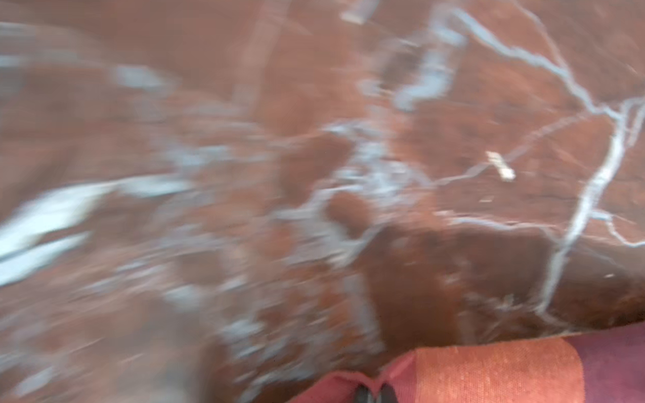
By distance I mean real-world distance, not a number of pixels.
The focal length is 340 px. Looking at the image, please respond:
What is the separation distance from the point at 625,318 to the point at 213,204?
0.17m

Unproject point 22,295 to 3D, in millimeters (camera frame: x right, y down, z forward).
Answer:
(-98, 30, 132)

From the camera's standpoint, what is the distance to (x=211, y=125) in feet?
0.40

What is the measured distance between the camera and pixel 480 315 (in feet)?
0.41

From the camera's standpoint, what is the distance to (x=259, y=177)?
12.4 centimetres

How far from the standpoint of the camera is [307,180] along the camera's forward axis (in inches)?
4.86

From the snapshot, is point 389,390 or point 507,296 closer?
point 389,390

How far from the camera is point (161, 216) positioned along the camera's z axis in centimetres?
12.7

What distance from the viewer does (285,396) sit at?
0.433 feet

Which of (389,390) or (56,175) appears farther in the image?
(56,175)

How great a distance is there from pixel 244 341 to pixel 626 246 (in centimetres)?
15.2

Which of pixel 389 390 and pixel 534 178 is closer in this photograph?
pixel 389 390

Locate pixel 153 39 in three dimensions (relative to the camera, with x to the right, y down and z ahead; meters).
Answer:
(-0.052, -0.048, 0.121)

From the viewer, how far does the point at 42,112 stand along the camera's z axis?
126 millimetres

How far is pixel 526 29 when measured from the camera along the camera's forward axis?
0.11 metres

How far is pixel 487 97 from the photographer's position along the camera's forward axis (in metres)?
0.12

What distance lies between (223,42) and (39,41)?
5.5 centimetres

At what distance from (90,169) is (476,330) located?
0.478 ft

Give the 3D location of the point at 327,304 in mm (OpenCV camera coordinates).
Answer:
(3, 36, 128)

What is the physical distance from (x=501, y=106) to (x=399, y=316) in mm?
82

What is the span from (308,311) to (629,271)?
12.8 centimetres
